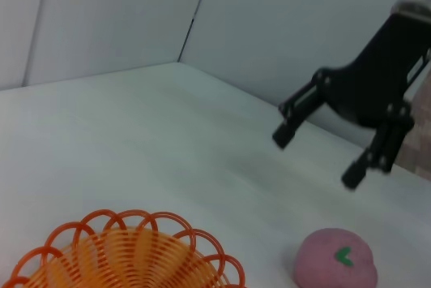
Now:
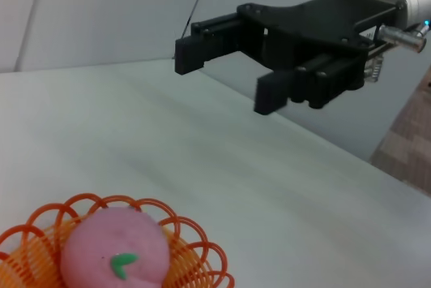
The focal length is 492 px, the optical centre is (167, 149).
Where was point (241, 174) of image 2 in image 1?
[253, 177]
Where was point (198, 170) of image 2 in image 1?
[210, 175]
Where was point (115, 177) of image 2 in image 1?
[128, 188]
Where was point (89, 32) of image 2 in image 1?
[94, 41]
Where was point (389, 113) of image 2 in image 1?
hidden
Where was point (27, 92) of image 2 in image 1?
[37, 107]
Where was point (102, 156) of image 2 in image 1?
[114, 167]
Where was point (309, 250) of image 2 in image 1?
hidden
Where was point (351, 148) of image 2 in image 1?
[362, 142]
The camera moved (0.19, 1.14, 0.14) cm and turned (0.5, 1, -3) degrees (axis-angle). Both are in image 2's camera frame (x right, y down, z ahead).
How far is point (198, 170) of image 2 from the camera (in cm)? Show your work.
In image 1: (210, 175)
Lens distortion: small
Corrected for the turn = (210, 175) rotated by (-0.5, -1, 3) degrees = (200, 181)
Parallax in y = 181 - 170 = 11 px
Pixels from centre = 181 - 149 = 32 px
Depth = (focal length * move down - pixels from centre * move ahead) / parallax = (492 * 1.14 - 32 * 0.14) / 11 = (560.88 - 4.48) / 11 = 556.4 / 11 = 50.6 cm
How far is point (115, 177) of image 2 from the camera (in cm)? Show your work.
In image 1: (128, 188)
Lens distortion: small
Corrected for the turn = (128, 188) rotated by (-0.5, -1, 3) degrees = (117, 190)
Parallax in y = 190 - 177 = 13 px
Pixels from centre = 190 - 149 = 41 px
Depth = (focal length * move down - pixels from centre * move ahead) / parallax = (492 * 1.14 - 41 * 0.14) / 13 = (560.88 - 5.74) / 13 = 555.14 / 13 = 42.7 cm
